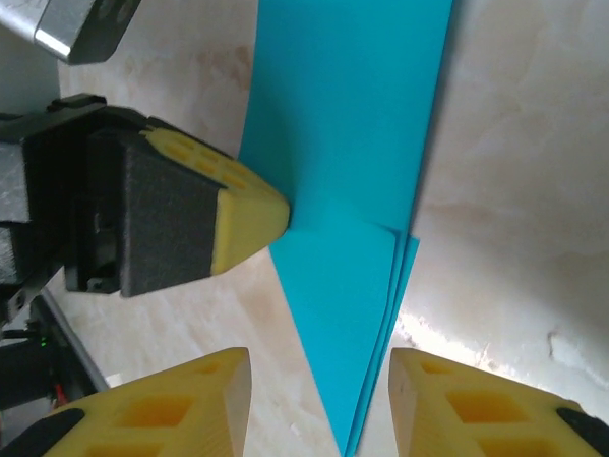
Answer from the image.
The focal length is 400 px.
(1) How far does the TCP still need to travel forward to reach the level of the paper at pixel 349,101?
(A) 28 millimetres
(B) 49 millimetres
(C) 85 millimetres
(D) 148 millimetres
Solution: (C) 85 millimetres
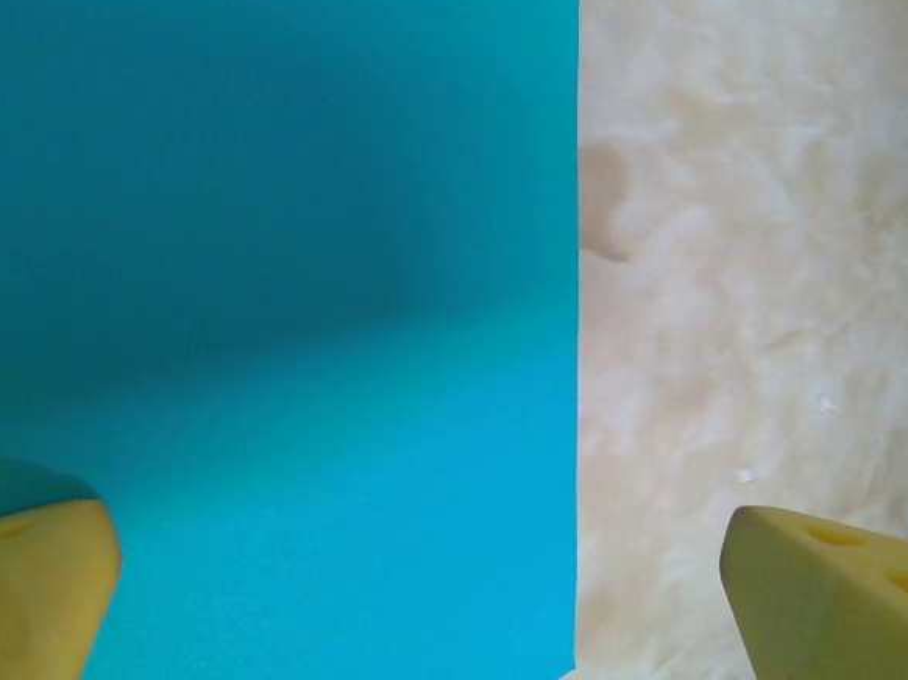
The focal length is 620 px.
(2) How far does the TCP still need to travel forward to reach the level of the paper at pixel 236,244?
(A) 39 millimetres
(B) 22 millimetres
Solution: (B) 22 millimetres
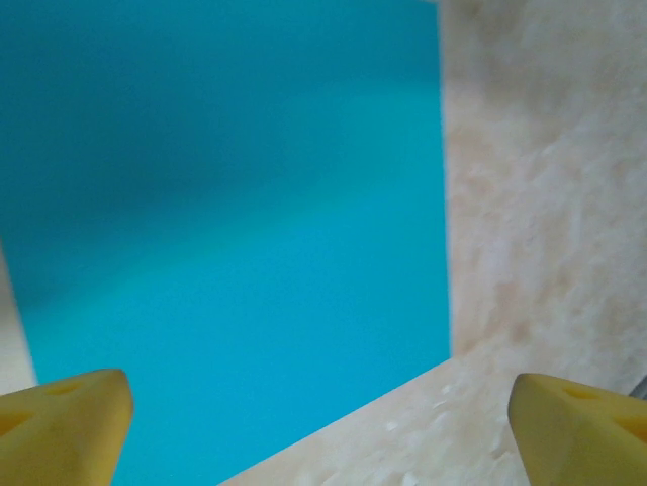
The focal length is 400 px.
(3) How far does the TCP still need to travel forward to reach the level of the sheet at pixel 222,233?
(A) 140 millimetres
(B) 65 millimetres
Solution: (B) 65 millimetres
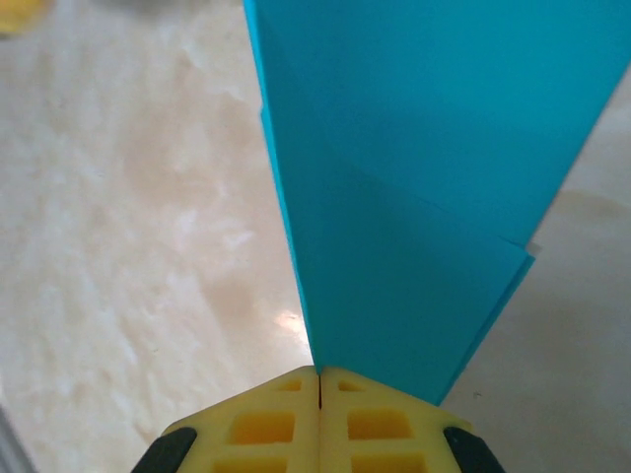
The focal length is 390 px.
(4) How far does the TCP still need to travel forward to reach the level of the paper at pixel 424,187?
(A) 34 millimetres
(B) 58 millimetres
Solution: (A) 34 millimetres
